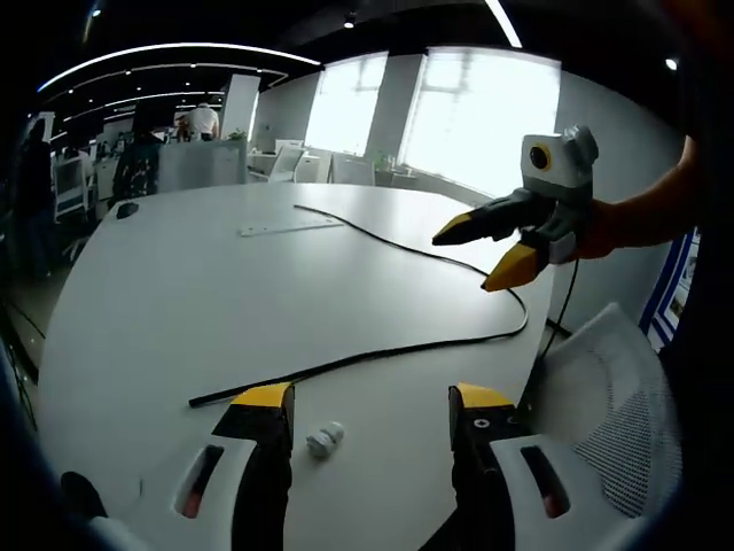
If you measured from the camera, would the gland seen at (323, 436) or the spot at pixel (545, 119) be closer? The gland seen at (323, 436).
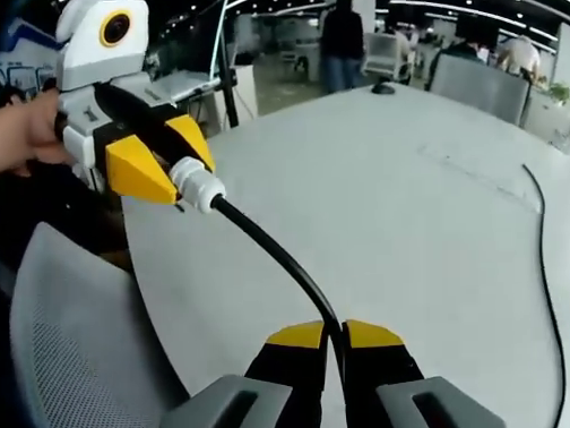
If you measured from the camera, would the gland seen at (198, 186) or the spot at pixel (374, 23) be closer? The gland seen at (198, 186).
